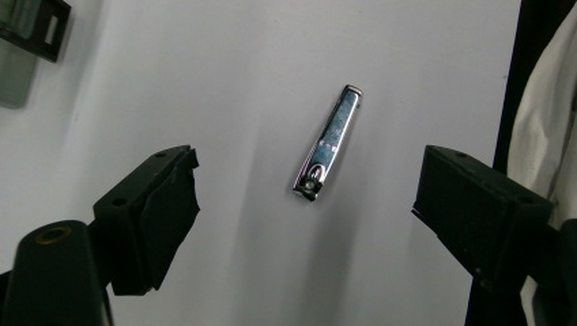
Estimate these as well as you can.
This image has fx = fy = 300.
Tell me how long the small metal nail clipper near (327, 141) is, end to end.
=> 5.7 cm
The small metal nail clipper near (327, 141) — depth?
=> 13.4 cm
